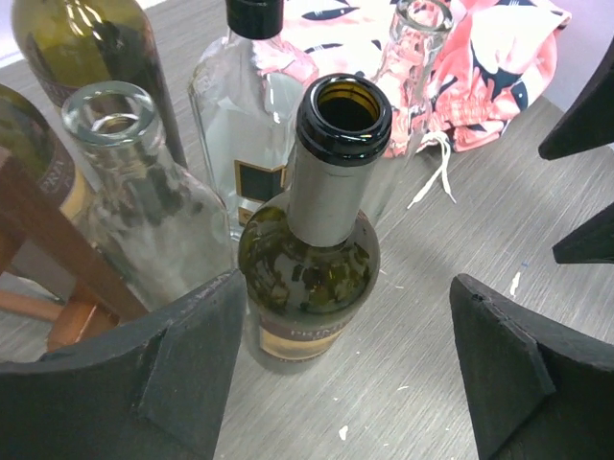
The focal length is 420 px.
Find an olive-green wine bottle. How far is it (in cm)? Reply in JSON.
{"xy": [307, 243], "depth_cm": 17.7}
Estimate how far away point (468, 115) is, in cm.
46.6
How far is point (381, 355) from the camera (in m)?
0.381
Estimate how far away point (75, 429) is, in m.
0.059
